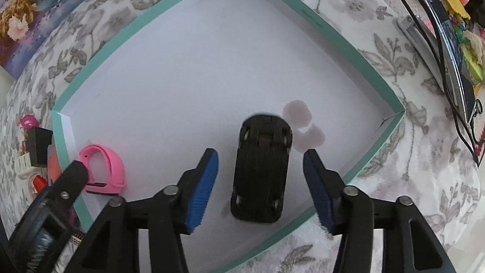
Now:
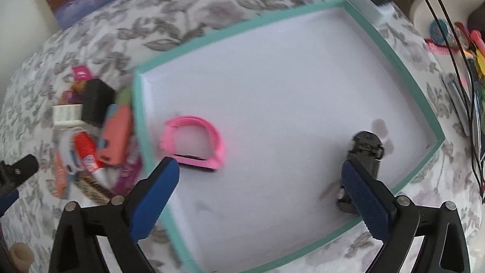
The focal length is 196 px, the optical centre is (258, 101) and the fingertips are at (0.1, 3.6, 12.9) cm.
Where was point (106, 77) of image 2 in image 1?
[45, 119]
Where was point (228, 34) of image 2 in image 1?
[118, 44]
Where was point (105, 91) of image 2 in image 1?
[43, 134]
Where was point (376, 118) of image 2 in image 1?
[290, 100]
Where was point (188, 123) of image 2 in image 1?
[93, 151]
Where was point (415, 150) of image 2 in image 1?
[363, 132]
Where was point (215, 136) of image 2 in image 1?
[108, 161]
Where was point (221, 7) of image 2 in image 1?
[119, 17]
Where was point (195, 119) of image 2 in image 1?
[94, 147]
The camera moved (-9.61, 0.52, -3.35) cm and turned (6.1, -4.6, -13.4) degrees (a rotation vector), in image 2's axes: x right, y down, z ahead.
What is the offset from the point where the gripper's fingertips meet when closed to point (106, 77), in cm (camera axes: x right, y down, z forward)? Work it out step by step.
In image 1: (45, 119)
Lens distortion: too large to triangulate
Estimated depth ≈ 22.5 cm
Right of the camera ≈ -22.6 cm
Down from the camera ≈ -3.5 cm
From the fingertips = (right, down, depth) − fingertips = (-22.6, -3.5, 22.5) − (0.1, 3.6, 12.9) = (-22.7, -7.1, 9.6) cm
Between the fingers? no
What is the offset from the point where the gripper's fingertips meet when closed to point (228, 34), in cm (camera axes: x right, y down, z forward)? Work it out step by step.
In image 1: (118, 44)
Lens distortion: too large to triangulate
Estimated depth ≈ 21.5 cm
Right of the camera ≈ -3.4 cm
Down from the camera ≈ -7.6 cm
From the fingertips = (right, down, depth) − fingertips = (-3.4, -7.6, 21.5) − (0.1, 3.6, 12.9) = (-3.5, -11.2, 8.6) cm
Between the fingers? no
